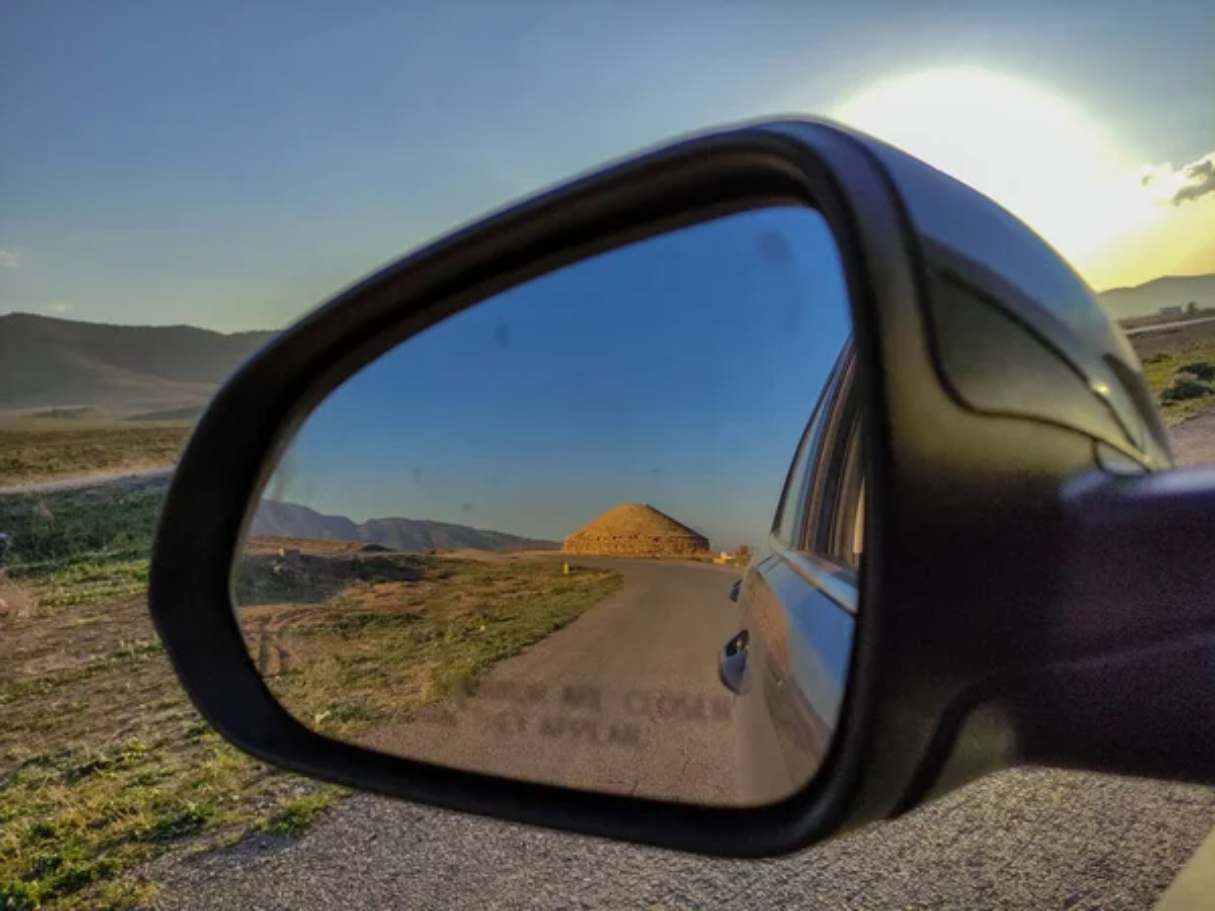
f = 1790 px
What's the range from the camera to the black mirror housing at (936,486)?
Answer: 39.8 cm
Give me the longest visible dimension of the black mirror housing at (936,486).
Answer: 25.0 cm
